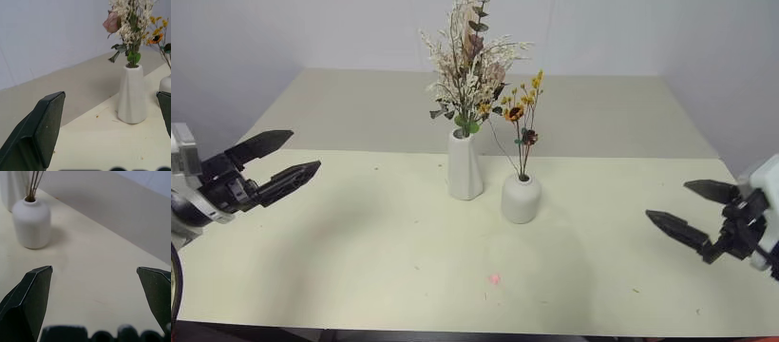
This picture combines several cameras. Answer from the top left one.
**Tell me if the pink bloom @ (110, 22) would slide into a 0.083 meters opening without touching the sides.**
Yes

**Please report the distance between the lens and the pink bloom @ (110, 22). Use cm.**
The depth is 30 centimeters.

